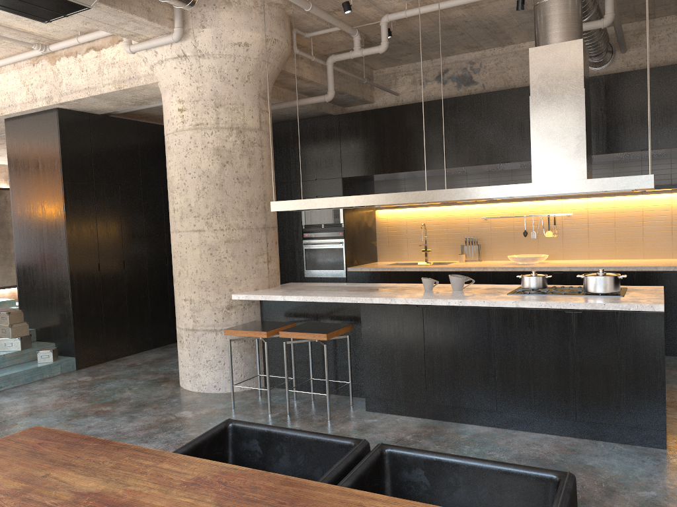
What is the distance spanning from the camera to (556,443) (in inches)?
157

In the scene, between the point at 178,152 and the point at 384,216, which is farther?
the point at 384,216

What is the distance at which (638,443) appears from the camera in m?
3.87

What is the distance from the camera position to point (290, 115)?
28.1ft

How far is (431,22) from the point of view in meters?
6.66

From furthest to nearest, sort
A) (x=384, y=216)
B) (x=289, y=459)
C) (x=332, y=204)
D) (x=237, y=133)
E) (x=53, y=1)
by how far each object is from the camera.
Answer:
(x=384, y=216), (x=237, y=133), (x=332, y=204), (x=53, y=1), (x=289, y=459)

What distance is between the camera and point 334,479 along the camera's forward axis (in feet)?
6.52

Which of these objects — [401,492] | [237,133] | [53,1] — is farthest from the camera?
[237,133]

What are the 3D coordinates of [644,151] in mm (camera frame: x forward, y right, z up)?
(6229, 3249, 1085)

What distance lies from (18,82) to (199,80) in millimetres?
2749

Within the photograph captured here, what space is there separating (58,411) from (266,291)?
2128 millimetres

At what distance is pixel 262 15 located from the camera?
5411 mm

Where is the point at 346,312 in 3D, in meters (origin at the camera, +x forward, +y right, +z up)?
(5.24, 0.07, -0.53)

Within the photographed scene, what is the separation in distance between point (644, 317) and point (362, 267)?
4.51m

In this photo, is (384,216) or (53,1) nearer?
(53,1)

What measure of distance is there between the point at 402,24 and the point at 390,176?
6.86 feet

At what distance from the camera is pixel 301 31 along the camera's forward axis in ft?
20.3

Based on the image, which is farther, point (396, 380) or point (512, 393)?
point (396, 380)

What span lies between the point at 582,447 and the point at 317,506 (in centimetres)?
283

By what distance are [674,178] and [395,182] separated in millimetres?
3561

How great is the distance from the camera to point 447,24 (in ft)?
22.2

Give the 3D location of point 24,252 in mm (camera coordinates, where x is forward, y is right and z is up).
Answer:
(7102, -3800, 12)

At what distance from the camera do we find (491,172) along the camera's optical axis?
26.0ft
